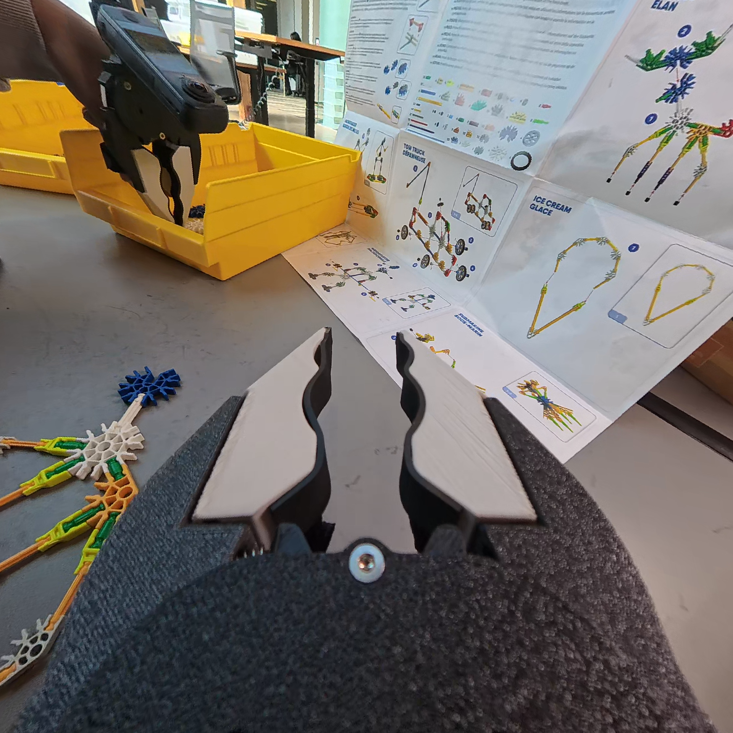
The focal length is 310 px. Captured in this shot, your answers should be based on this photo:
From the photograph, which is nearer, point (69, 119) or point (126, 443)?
point (126, 443)

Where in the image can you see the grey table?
(119, 301)

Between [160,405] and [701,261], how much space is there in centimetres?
41.1

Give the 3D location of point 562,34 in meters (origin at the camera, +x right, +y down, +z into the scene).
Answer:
(0.167, -0.282, 0.262)

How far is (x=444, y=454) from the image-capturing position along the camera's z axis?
0.08 meters

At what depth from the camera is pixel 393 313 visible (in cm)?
34.5

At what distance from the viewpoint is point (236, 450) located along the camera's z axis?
0.252 feet

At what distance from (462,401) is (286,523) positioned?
0.06 m

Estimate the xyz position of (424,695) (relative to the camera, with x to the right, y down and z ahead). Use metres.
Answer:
(0.007, 0.042, 0.039)

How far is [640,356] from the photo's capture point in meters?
0.25

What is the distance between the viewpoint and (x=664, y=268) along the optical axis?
241 millimetres

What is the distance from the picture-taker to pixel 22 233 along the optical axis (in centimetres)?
36.1

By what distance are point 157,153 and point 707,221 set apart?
517 mm

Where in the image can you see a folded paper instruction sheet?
(555, 238)

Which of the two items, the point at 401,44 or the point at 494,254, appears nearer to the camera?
the point at 494,254

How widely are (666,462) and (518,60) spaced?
0.38 meters

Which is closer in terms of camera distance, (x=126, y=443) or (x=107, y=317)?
(x=126, y=443)

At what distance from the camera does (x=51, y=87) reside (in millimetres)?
531

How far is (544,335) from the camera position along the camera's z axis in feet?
0.99
